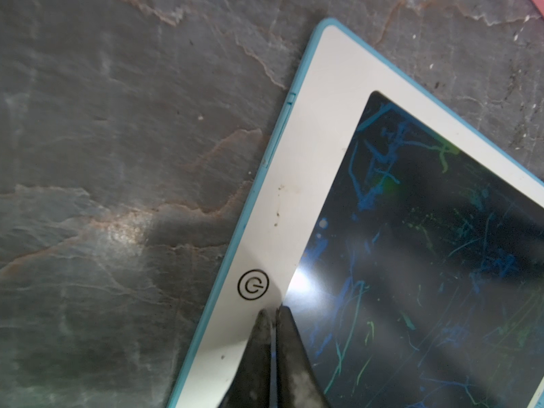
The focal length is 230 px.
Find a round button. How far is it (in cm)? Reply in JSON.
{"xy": [254, 281], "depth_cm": 9.2}
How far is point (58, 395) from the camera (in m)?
0.08
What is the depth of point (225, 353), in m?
0.10
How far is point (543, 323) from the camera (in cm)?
15.4
